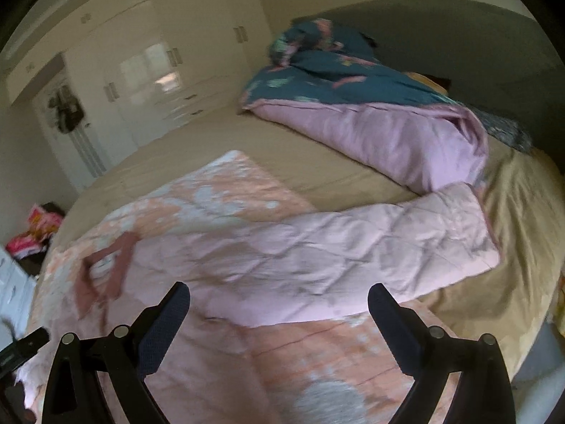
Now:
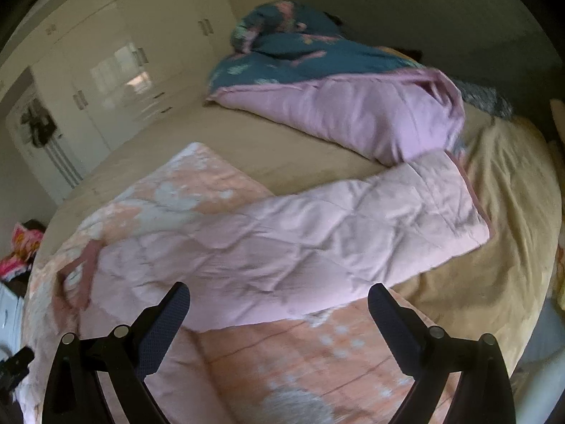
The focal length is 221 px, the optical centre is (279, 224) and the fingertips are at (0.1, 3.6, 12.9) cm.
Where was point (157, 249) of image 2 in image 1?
[204, 248]
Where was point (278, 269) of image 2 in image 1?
[327, 276]
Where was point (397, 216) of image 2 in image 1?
[425, 239]
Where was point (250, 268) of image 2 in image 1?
[301, 273]
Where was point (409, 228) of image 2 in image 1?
[434, 249]
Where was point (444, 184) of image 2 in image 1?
[465, 214]
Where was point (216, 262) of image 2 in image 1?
[270, 266]
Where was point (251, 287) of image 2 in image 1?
[303, 290]
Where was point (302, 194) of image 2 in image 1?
[345, 212]
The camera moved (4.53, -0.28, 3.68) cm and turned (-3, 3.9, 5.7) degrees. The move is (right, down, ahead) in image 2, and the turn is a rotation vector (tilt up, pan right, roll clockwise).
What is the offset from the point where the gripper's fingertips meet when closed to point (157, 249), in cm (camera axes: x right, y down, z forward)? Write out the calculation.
Same point in image 1: (204, 248)
Lens distortion: too large to triangulate
Depth ~ 29.5 cm
Right of the camera ~ -18.4 cm
Down from the camera ~ 3.8 cm
From the fingertips = (right, down, depth) - fingertips = (-18.4, 3.8, 29.5) - (0.1, 3.6, 12.9) = (-18.5, 0.2, 16.6) cm
Would closing now pinch that exact spot? no
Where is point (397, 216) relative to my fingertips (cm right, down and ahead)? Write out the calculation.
Same point in image 1: (425, 239)
Lens distortion: too large to triangulate
Depth ~ 22.8 cm
Right of the camera ~ 13.6 cm
Down from the camera ~ -0.9 cm
From the fingertips = (right, down, depth) - fingertips = (13.6, -0.9, 22.8) - (0.1, 3.6, 12.9) = (13.5, -4.5, 9.9) cm
Would closing now pinch that exact spot? no
